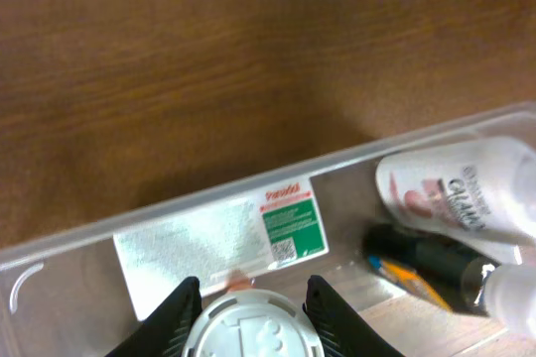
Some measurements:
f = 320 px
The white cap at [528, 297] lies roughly 12 cm from the fingertips.
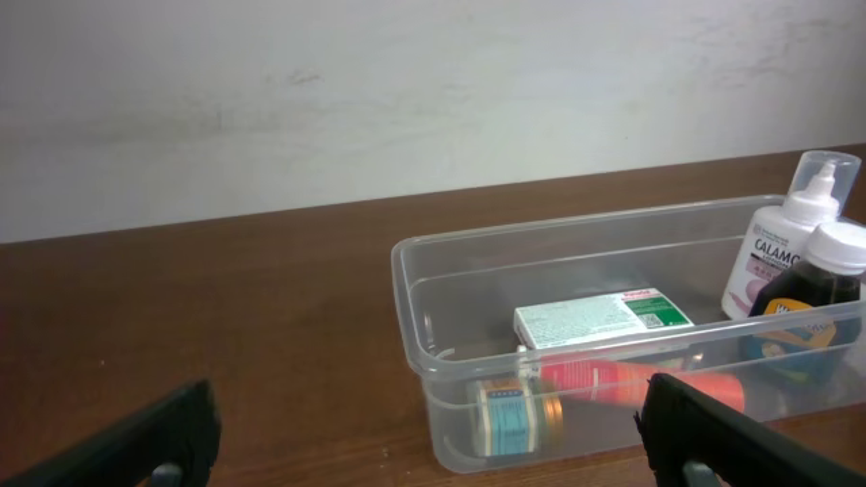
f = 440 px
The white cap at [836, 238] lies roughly 29 cm from the fingertips.
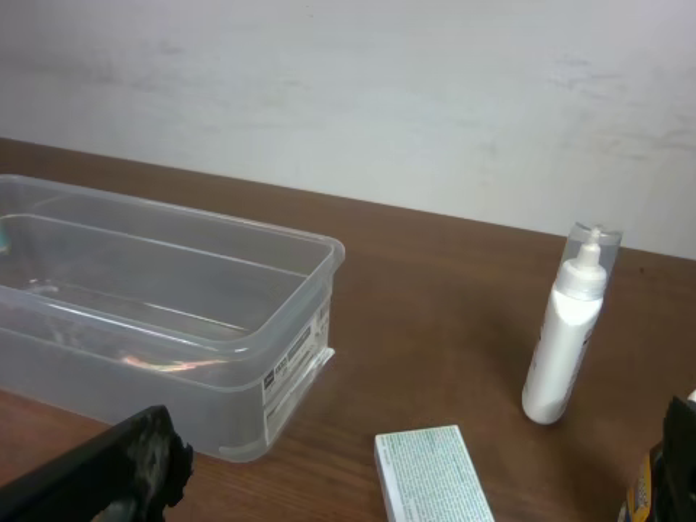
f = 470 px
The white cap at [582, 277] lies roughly 21 cm from the fingertips.
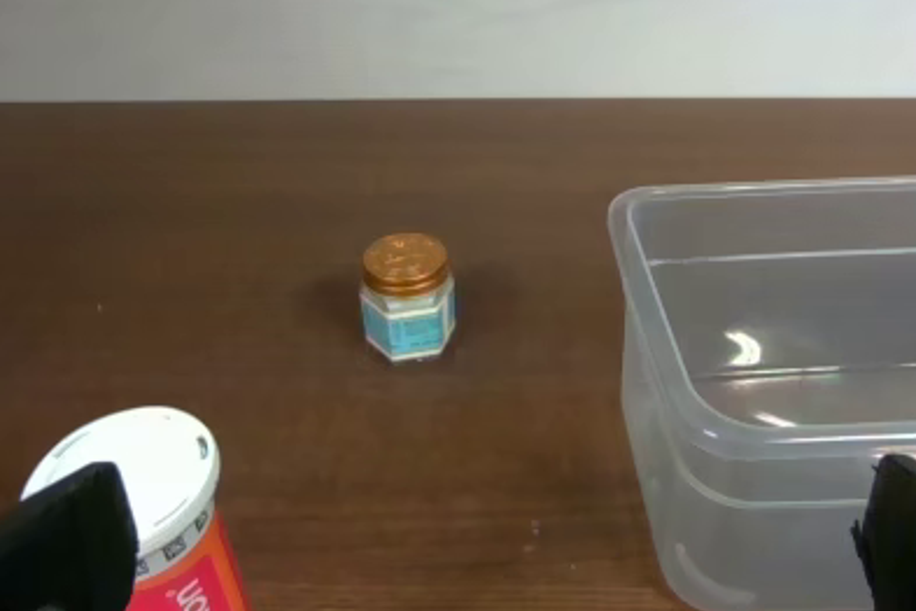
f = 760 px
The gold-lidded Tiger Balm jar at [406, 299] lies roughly 25 cm from the fingertips.
